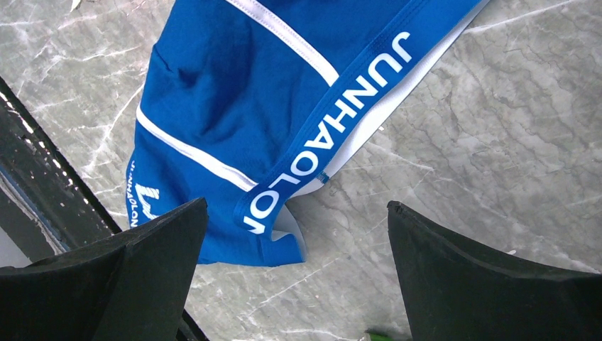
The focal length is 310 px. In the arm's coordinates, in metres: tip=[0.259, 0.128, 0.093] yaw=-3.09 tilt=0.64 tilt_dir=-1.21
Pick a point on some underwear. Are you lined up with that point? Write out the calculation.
Underwear: at (281, 77)
Spot straight below the gripper: (318, 173)
Error right in the picture ≈ -0.027 m
Error up in the picture ≈ 0.061 m
Picture right, in the arm's axes = (cos(yaw), sin(yaw)) = (cos(-3.09), sin(-3.09)) = (-0.999, -0.052)
Picture up, in the arm's axes = (-sin(yaw), cos(yaw)) = (0.052, -0.999)
Move = error right * picture right + error up * picture up = -0.027 * (-0.999, -0.052) + 0.061 * (0.052, -0.999) = (0.030, -0.060) m
New position = tip + move = (0.259, 0.128) + (0.030, -0.060) = (0.289, 0.068) m
Length of the move = sqrt(0.030^2 + (-0.060)^2) = 0.067 m
Lined up (within 0.02 m)? 0.067 >= 0.02, so no
